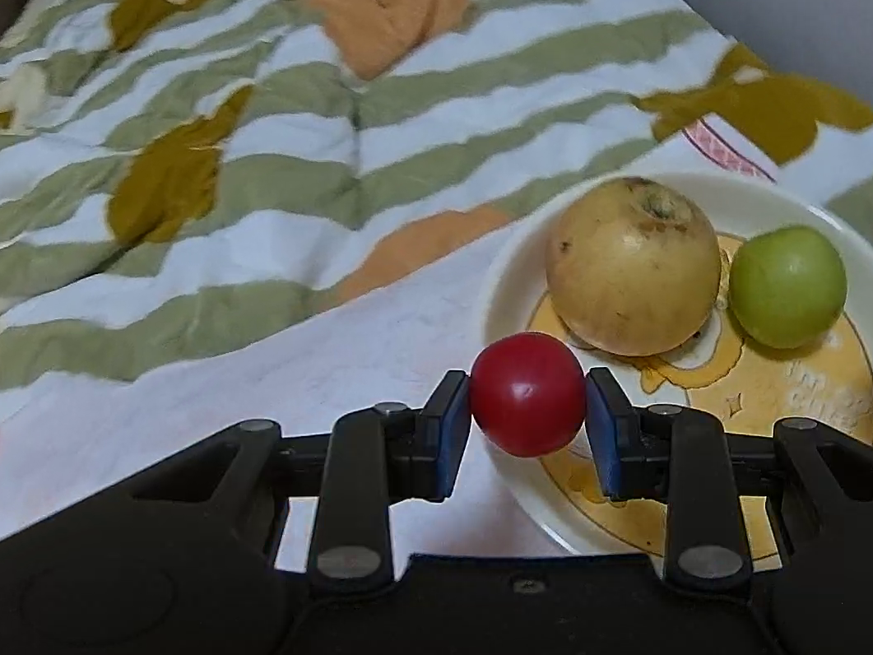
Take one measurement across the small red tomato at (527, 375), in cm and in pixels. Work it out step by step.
Real span: about 3.1 cm
Opposite edges: (527, 332), (527, 457)
Span in the image = 457 - 332 = 125 px
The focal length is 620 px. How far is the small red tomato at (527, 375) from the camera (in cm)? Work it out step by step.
Depth = focal length * real span / span in the image = 620 * 3.1 / 125 = 15.4 cm
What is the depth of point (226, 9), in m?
0.79
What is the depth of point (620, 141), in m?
0.54
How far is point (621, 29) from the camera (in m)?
0.74
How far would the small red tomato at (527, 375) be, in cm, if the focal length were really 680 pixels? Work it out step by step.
Depth = focal length * real span / span in the image = 680 * 3.1 / 125 = 16.9 cm
